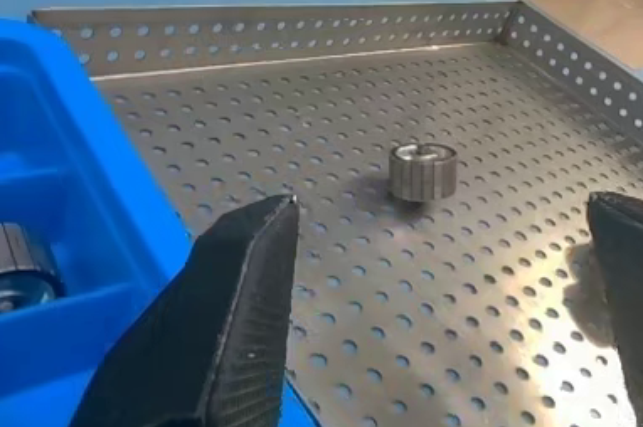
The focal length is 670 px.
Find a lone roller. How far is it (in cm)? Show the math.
Position in the image: (421, 172)
Opposite edges: (389, 174), (457, 174)
Size in pixels = 457 − 389 = 68 px
Real size ≈ 3.4 cm
Depth = focal length × real size ÷ size in pixels = 670 × 3.4 ÷ 68 = 33.5 cm
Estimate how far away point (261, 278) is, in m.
0.080
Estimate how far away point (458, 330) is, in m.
0.277
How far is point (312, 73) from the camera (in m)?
0.416
